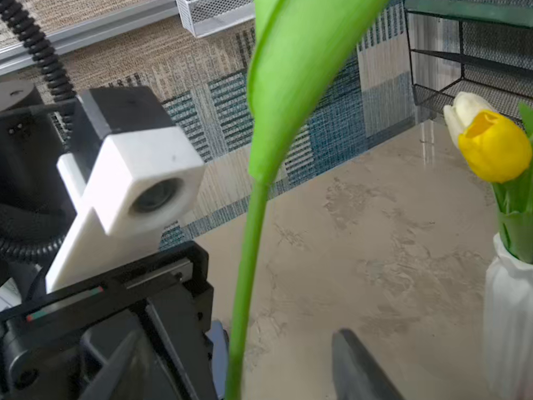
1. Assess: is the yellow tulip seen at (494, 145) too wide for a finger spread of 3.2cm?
yes
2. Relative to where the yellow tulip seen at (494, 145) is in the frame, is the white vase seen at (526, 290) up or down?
down
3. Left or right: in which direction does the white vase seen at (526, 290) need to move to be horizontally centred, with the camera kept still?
left
